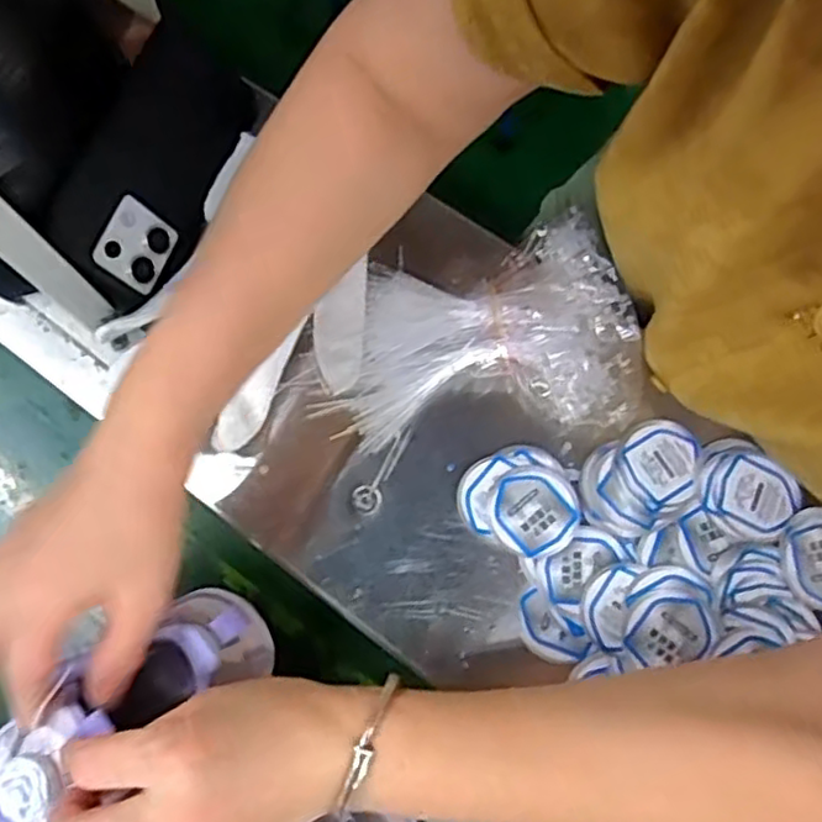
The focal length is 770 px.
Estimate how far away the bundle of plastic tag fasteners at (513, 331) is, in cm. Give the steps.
Opposite edges: (364, 331), (640, 331)
Real size ≈ 16.1 cm
Size in the image = 640 − 364 = 276 px
Distance from the camera = focal length × real size ÷ size in the image = 770 × 16.1 ÷ 276 = 44.9 cm
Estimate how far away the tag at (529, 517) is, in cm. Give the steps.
Opposite edges: (488, 513), (581, 513)
Real size ≈ 5.1 cm
Size in the image = 581 − 488 = 93 px
Distance from the camera = focal length × real size ÷ size in the image = 770 × 5.1 ÷ 93 = 42.2 cm
